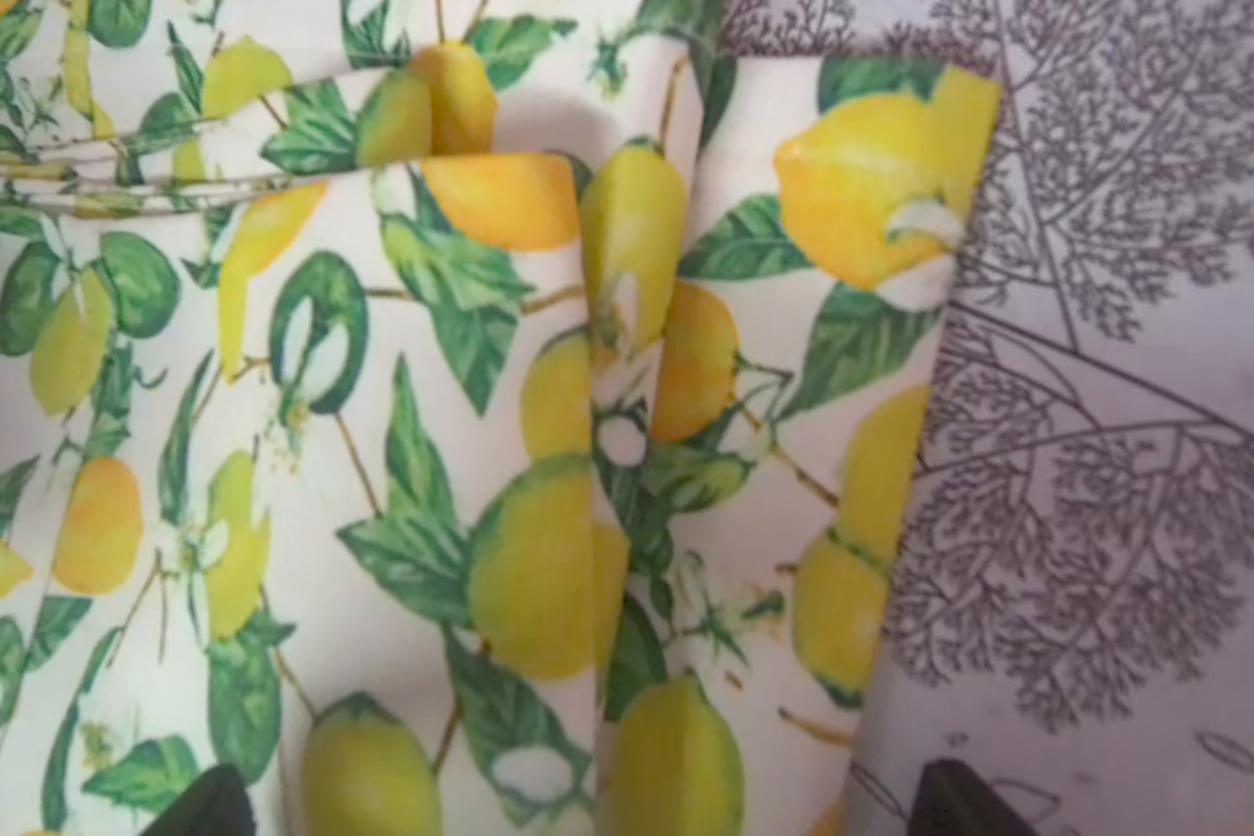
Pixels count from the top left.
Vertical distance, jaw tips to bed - 2cm
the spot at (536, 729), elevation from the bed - 2cm
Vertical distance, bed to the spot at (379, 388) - 3cm
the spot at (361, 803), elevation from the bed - 3cm
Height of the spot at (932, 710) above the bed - 0cm
